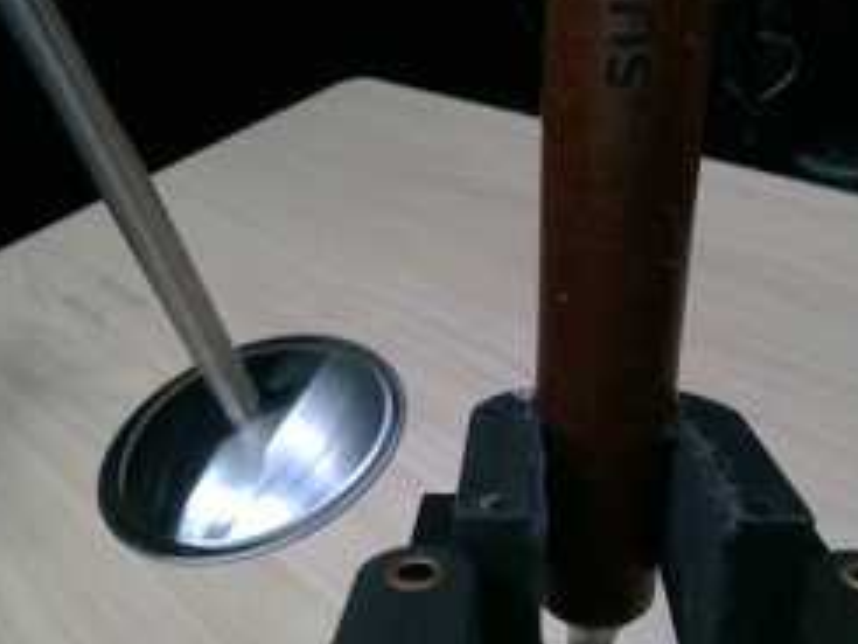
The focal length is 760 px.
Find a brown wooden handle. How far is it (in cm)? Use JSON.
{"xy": [625, 19], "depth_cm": 7.3}
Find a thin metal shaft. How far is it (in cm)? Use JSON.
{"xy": [194, 316], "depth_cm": 32.0}
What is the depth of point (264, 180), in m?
0.566
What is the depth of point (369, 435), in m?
0.352
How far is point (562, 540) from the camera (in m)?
0.092
